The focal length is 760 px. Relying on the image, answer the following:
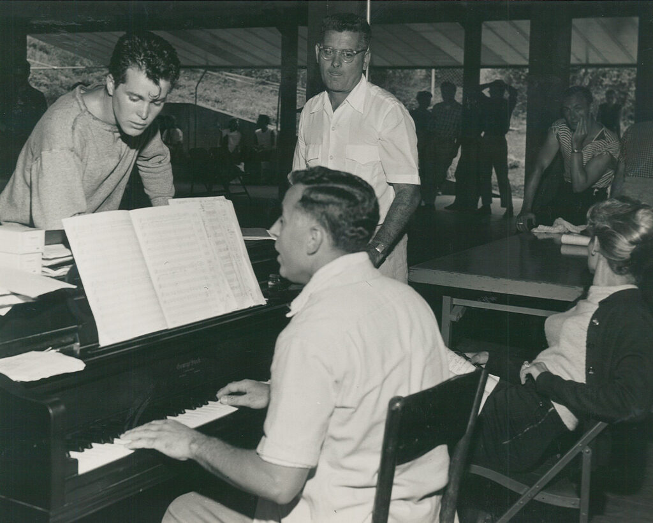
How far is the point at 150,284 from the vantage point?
2.02m

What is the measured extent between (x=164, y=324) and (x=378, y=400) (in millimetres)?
737

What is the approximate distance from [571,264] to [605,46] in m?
10.4

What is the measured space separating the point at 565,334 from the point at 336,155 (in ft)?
4.34

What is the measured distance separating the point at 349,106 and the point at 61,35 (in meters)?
5.88

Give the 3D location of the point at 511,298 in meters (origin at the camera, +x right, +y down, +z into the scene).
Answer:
(1.49, 0.30, 6.09)

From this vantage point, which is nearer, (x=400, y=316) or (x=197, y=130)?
(x=400, y=316)

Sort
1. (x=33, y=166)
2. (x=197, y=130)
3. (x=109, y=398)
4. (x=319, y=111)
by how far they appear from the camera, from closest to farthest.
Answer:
(x=109, y=398) < (x=33, y=166) < (x=319, y=111) < (x=197, y=130)

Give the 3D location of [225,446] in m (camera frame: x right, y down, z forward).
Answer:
(-0.22, 0.39, 1.61)

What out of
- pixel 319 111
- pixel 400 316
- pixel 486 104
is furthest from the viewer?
pixel 486 104

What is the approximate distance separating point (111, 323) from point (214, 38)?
8.22m

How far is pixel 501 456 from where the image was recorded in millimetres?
2484

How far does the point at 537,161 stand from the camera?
17.4ft

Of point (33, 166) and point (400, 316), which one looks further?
point (33, 166)

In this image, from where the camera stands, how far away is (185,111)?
31.7 feet

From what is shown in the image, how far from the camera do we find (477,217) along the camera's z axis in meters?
11.6

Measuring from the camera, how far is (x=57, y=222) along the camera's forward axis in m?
2.28

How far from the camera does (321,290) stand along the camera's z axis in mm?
1614

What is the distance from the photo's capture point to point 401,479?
1.67m

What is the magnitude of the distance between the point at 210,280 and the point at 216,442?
2.23ft

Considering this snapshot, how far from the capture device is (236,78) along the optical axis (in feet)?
33.1

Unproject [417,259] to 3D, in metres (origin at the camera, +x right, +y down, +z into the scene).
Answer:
(0.94, -0.02, 7.86)

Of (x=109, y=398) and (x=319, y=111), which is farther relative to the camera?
(x=319, y=111)
